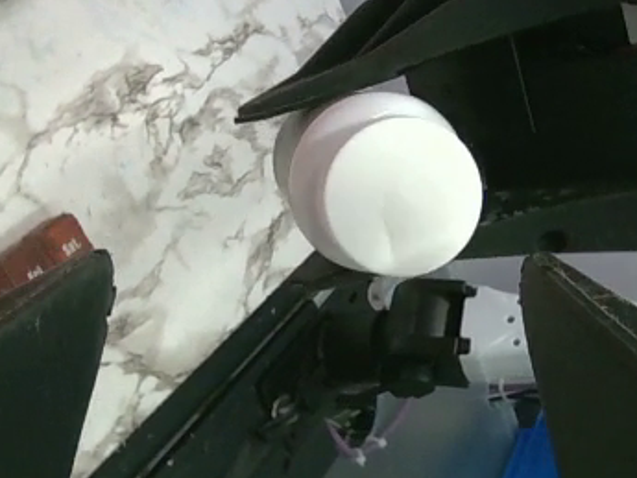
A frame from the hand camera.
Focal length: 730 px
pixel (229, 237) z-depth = 0.589 meters
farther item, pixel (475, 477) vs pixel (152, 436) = pixel (475, 477)
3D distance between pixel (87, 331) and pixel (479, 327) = 0.456 meters
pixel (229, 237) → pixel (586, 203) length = 0.402 meters
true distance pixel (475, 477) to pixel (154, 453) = 0.488 meters
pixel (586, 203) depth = 0.217 meters
